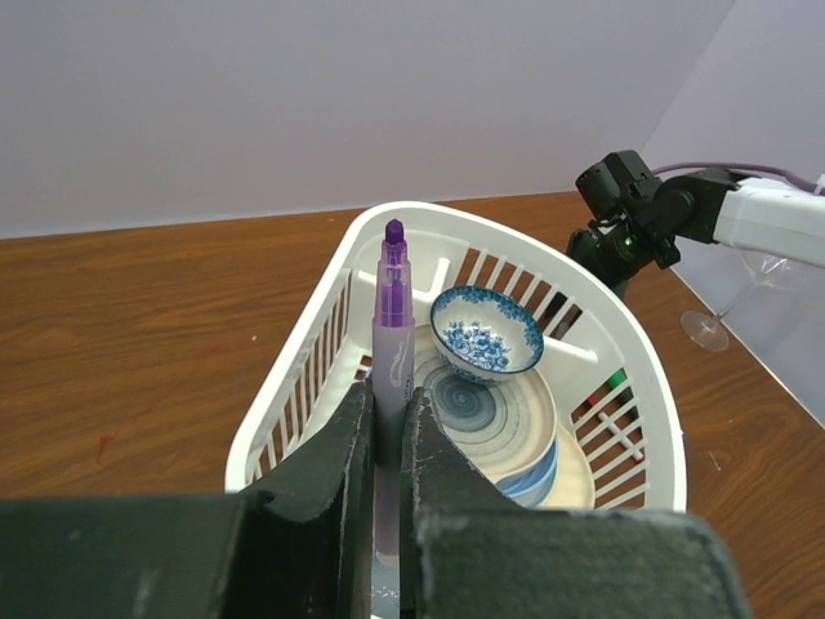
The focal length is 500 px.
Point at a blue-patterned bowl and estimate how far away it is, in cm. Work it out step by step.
Pixel: (487, 338)
Edge pixels: (450, 289), (516, 374)
Apparent size = √((516 - 450)² + (374 - 289)²) = 108 px
Real size ≈ 11.1 cm
Depth = focal length · real size / apparent size = 500 · 11.1 / 108 = 51.4 cm
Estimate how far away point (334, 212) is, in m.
0.750
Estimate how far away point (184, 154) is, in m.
0.600
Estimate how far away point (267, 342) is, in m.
0.570
